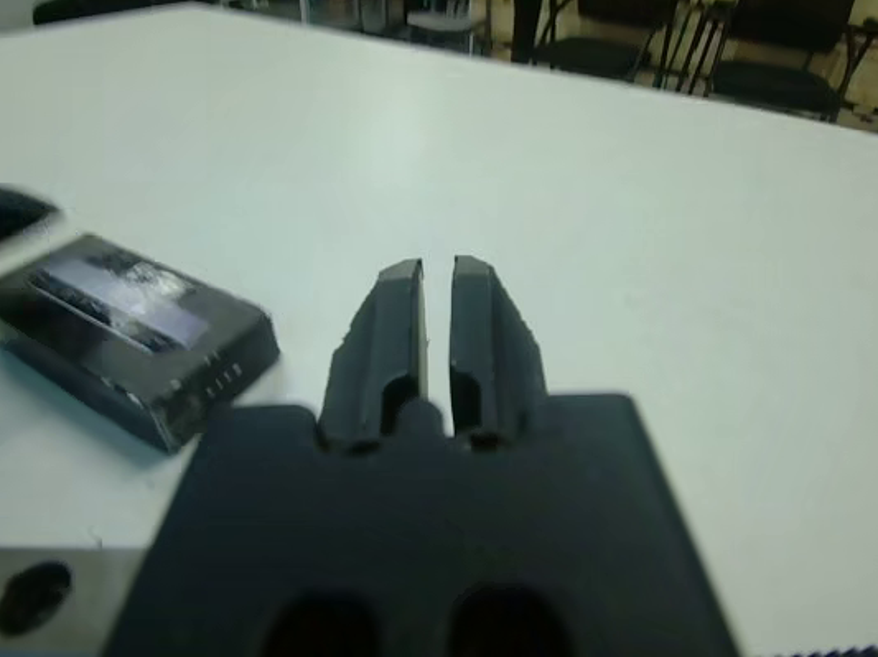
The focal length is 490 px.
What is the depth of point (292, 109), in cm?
45.5
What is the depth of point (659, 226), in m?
0.310
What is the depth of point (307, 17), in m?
3.338
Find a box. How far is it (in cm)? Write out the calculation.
Position in the image: (149, 344)
Edges: (78, 397), (160, 265)
Span in the image = sqrt((160 - 78)^2 + (397 - 265)^2) = 155 px
Physical span ≈ 6.0 cm
Depth = focal length * physical span / span in the image = 490 * 6.0 / 155 = 19.0 cm
